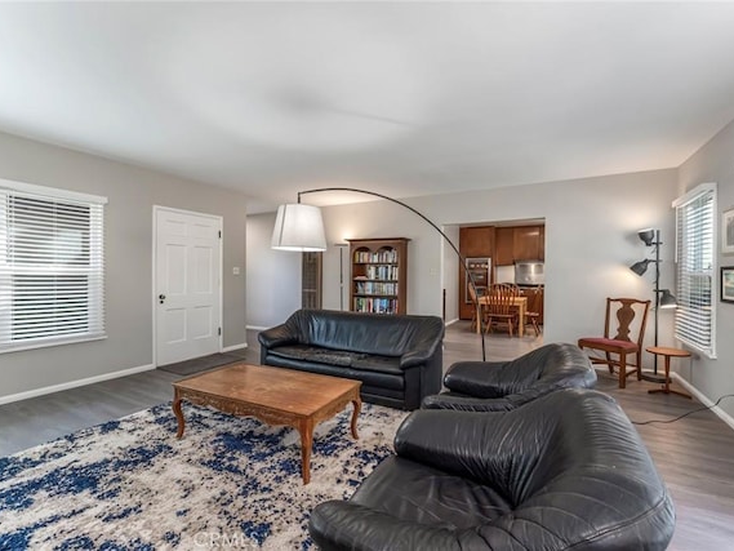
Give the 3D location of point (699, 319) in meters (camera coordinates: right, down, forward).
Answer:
(3.30, 0.43, 3.41)

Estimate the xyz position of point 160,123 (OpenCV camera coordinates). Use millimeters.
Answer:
(-1790, -1324, 3149)

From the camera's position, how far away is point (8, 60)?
2266mm

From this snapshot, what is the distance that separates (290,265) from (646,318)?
5914 millimetres

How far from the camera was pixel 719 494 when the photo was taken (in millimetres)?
1979

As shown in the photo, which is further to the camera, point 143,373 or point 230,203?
point 230,203

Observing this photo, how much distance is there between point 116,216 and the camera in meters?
4.30

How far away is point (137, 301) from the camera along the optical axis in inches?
178

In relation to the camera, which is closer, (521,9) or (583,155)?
(521,9)

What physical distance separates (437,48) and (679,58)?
147cm

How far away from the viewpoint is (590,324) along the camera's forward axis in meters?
4.66

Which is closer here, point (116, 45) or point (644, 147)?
point (116, 45)

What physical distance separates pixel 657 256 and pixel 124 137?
5989 mm

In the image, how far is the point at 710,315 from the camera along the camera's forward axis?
126 inches

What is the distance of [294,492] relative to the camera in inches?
79.7

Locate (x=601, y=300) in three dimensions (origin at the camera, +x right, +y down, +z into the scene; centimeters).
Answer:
(310, 32, 458)

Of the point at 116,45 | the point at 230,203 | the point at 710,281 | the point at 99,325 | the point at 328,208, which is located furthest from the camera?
the point at 328,208

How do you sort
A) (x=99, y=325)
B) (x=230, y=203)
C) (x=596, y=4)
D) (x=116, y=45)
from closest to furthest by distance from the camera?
(x=596, y=4), (x=116, y=45), (x=99, y=325), (x=230, y=203)

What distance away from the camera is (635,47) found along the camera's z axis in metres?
1.98

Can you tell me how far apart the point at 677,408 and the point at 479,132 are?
10.4 feet

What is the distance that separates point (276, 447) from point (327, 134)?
2.68 metres

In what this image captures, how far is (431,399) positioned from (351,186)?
12.8 ft

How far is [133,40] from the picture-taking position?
2.04m
